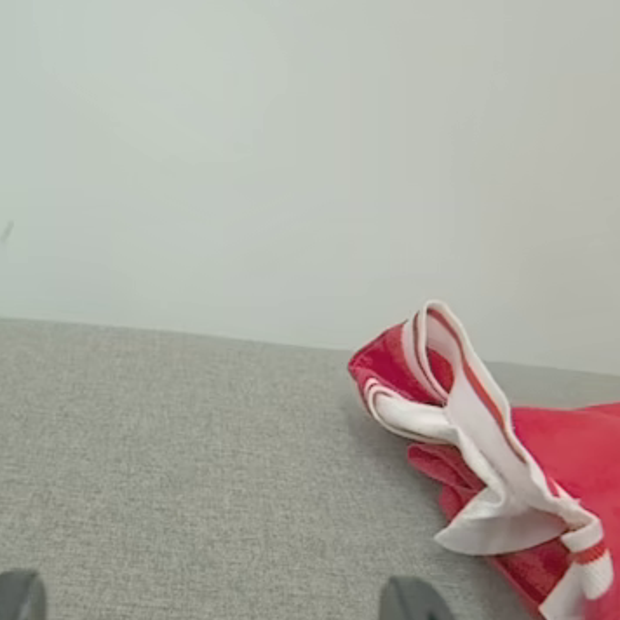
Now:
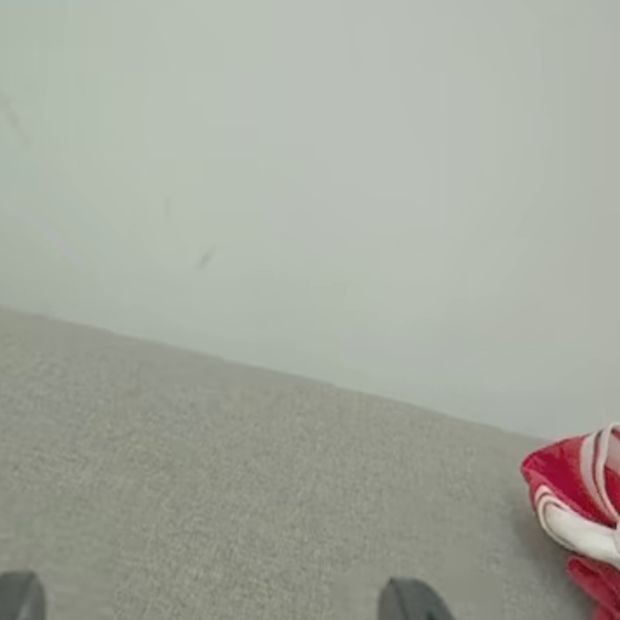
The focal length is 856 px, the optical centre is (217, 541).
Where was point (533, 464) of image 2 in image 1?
[360, 362]
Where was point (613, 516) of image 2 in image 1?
[442, 394]
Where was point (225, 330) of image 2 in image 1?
[36, 296]
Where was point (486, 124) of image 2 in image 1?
[264, 44]
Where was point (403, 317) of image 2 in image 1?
[217, 257]
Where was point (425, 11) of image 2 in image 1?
out of view
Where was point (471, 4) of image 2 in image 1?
out of view
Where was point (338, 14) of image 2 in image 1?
out of view
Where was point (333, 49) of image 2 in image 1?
out of view
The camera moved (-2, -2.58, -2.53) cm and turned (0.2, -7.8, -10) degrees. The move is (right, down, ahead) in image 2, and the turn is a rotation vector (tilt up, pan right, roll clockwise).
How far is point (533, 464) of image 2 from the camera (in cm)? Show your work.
Same point in image 1: (360, 362)
Lens distortion: small
Corrected for the turn = (360, 362) rotated by (-0.2, 7.8, 10) degrees = (513, 398)
Disparity in y = 398 - 464 = -66 px
Pixels from centre = 398 - 541 = -143 px
Depth = (focal length · move down - pixels from centre · move ahead) / disparity = (856 · (-2.58) - (-143) · (-2.53)) / (-66) = (-2208.48 - 361.79) / (-66) = -2570.27 / (-66) = 38.9 cm
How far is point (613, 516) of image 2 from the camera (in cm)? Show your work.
Same point in image 1: (442, 394)
Lens distortion: small
Corrected for the turn = (442, 394) rotated by (-0.2, 7.8, 10) degrees = (595, 444)
Disparity in y = 444 - 516 = -72 px
Pixels from centre = 444 - 541 = -97 px
Depth = (focal length · move down - pixels from centre · move ahead) / disparity = (856 · (-2.58) - (-97) · (-2.53)) / (-72) = (-2208.48 - 245.41) / (-72) = -2453.89 / (-72) = 34.1 cm
